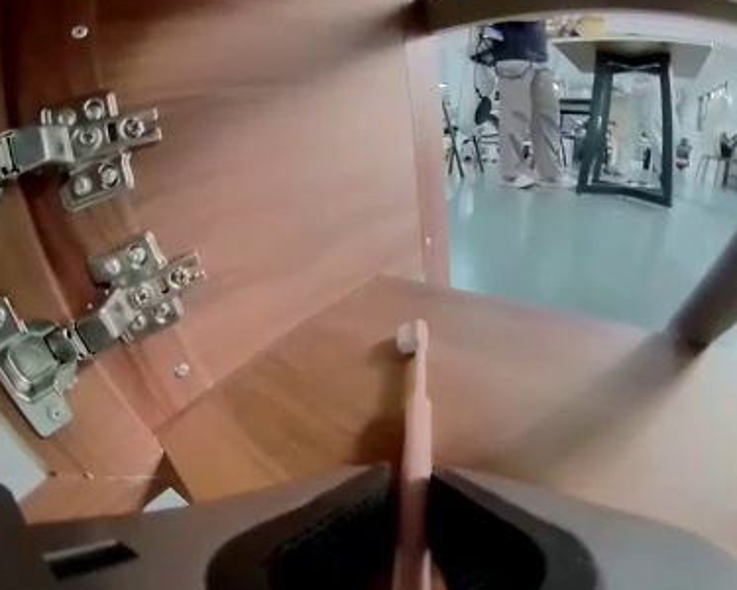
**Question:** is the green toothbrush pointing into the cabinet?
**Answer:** The toothbrush is pink, not green, and it does point into the cabinet.

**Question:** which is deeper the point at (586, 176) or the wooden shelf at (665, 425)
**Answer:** Looks like the point at (586, 176).

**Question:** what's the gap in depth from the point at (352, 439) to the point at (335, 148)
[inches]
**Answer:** The point at (335, 148) sits 3.5 inches further back.

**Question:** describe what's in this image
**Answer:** A gripper holds a pink toothbrush inside a wood-panelled cabinet with metal hinges on the left, and a person stands near a table in the room beyond.

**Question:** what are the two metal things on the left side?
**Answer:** They're metal cabinet hinges screwed to the wood panel.

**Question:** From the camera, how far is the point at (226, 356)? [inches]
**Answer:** It's 7.4 inches away.

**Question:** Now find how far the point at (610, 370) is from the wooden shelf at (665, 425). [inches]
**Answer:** Estimated: 1.7 inches.

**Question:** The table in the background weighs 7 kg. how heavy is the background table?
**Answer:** 7 kg

